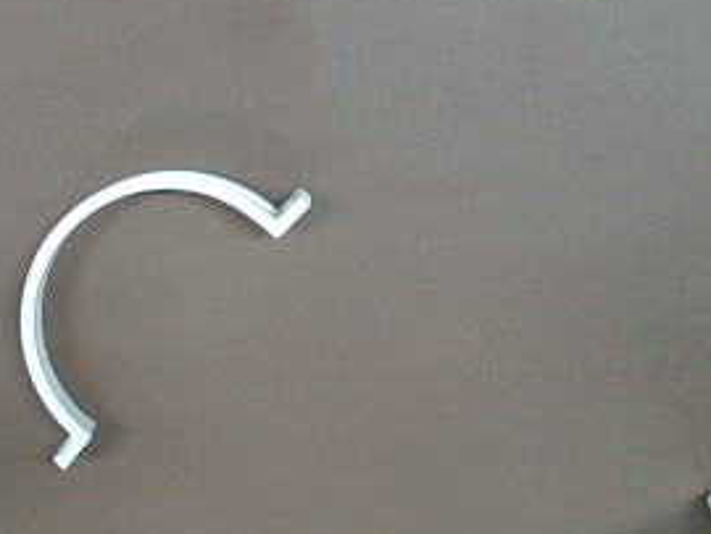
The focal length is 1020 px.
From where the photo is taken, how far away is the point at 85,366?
55.3 centimetres

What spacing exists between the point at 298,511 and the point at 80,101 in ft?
0.849

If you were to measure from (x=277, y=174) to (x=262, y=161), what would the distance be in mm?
11

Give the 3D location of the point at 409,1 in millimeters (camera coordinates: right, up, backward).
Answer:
(27, 140, -542)

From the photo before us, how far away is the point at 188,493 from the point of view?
1.879 ft

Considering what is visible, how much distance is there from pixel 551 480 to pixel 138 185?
0.282 metres

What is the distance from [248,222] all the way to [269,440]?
0.123 m

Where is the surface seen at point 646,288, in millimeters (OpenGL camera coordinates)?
(155, -11, -585)

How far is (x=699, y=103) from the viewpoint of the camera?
571 millimetres

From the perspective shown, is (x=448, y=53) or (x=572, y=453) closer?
(x=448, y=53)

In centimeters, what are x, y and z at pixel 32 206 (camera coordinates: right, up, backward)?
(-17.4, 3.3, -53.4)

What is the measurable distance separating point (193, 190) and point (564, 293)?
20.9 cm

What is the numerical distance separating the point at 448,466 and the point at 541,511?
58 mm

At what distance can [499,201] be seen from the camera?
1.858 feet

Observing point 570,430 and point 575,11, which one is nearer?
point 575,11

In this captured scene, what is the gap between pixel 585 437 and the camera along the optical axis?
59.6cm

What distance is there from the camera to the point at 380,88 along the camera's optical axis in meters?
0.548

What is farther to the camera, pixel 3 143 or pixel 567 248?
pixel 567 248

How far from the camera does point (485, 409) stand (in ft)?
1.921

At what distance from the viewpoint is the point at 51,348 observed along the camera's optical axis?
549 mm

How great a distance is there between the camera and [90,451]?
56.2 cm
